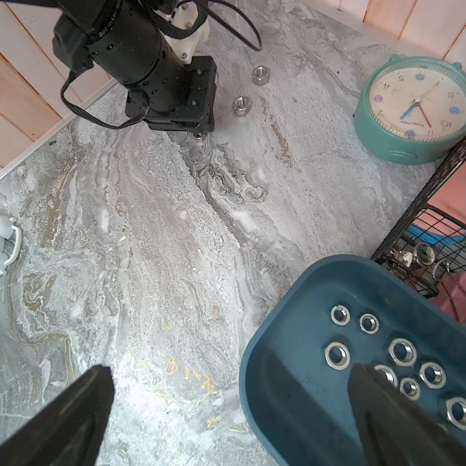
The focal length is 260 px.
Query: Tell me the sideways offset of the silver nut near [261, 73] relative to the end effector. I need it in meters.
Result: right: 0.040 meters
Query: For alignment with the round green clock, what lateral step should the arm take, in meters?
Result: right: 0.219 meters
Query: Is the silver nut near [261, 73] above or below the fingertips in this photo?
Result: above
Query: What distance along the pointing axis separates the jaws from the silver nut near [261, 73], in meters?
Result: about 0.401 meters
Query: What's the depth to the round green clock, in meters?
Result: about 0.310 meters
